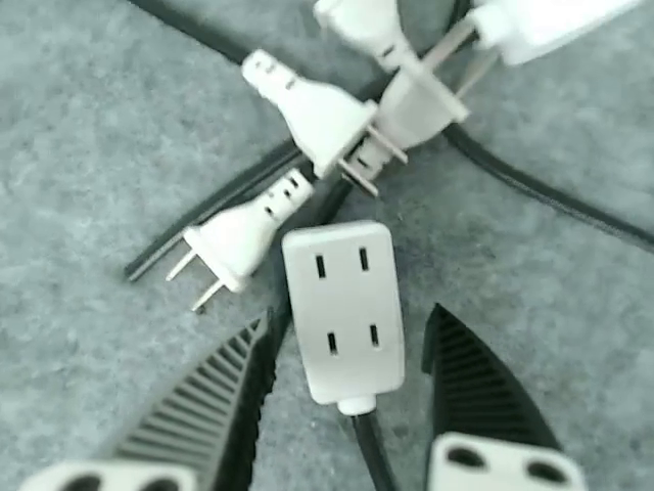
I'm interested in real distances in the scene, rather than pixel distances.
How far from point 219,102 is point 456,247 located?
0.089 metres

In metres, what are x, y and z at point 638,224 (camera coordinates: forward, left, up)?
(0.148, -0.101, 0.006)

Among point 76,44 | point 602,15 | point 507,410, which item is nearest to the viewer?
point 507,410

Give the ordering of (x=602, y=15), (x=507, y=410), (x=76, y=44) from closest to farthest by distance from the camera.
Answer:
(x=507, y=410) → (x=602, y=15) → (x=76, y=44)

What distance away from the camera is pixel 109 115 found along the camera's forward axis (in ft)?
0.485

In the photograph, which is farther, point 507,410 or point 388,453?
point 388,453

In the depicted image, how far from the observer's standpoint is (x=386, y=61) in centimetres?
14.2

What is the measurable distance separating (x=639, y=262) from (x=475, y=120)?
6.9cm

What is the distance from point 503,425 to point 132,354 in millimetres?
114

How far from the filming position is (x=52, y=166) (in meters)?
0.148

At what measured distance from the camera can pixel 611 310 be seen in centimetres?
14.9

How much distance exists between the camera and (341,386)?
0.129 m

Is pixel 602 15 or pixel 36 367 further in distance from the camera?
pixel 36 367

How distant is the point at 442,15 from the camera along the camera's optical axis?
0.484 feet

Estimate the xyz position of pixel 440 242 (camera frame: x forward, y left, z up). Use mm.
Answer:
(148, -38, 0)

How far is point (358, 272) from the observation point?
12.8 cm

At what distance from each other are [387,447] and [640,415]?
82 mm

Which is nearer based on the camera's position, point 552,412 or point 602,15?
point 602,15

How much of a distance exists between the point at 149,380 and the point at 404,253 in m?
0.091

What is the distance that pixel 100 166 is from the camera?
148mm

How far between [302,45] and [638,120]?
4.32 inches

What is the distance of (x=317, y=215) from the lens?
148 mm

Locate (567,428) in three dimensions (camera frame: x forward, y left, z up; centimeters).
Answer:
(14.9, -7.8, -5.9)
